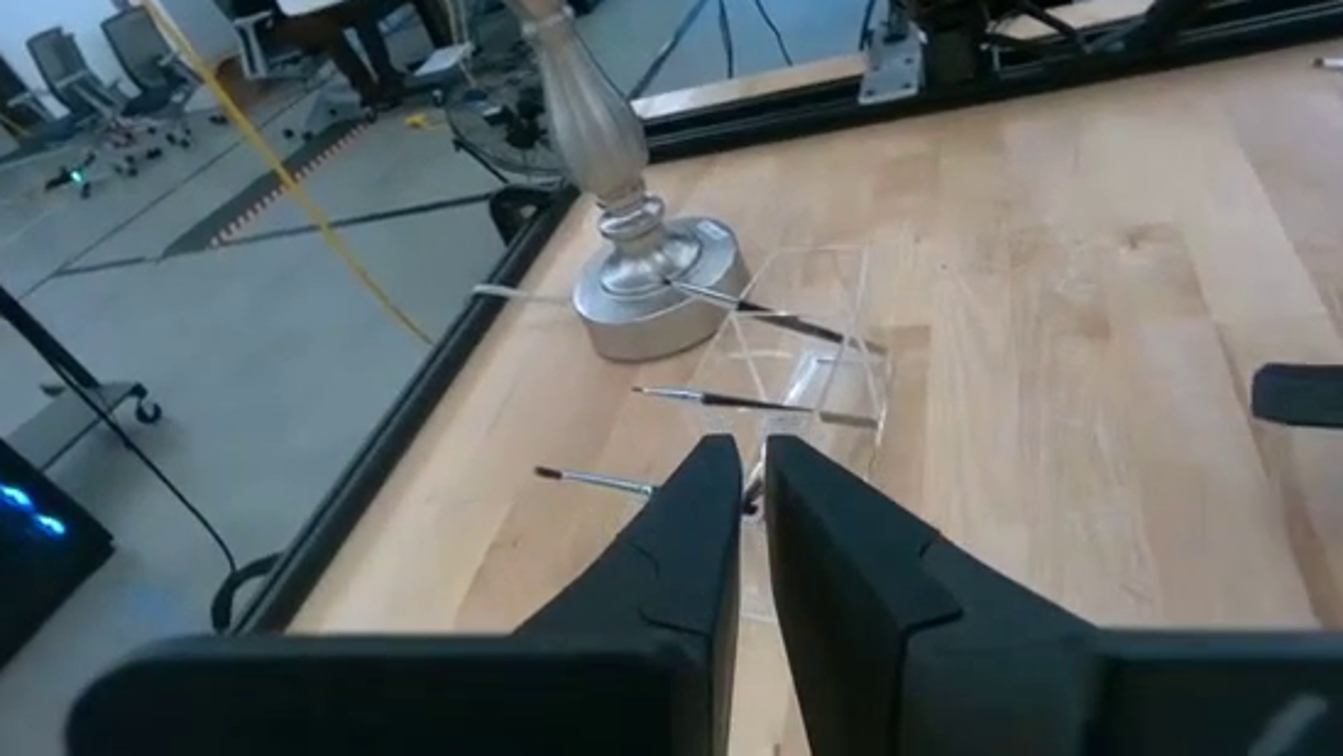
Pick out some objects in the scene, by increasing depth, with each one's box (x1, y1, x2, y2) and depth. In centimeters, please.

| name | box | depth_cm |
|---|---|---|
| clear acrylic box | [687, 247, 893, 624] | 45.9 |
| office chair | [103, 7, 201, 149] | 538.7 |

